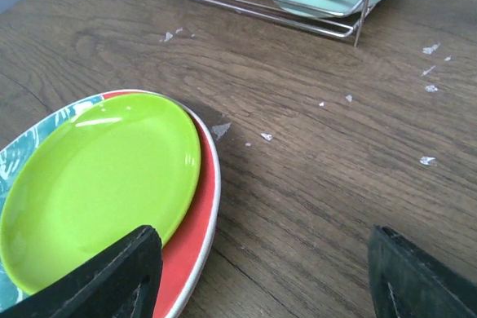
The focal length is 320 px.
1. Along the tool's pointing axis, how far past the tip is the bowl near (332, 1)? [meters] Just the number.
0.222
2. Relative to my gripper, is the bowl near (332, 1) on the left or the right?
right
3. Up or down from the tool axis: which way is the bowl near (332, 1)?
up
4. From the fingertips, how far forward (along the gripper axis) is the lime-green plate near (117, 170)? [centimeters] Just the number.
13.2
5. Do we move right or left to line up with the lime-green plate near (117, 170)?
left
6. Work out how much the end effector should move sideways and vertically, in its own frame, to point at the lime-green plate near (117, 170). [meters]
0.112 to the left, then 0.057 down
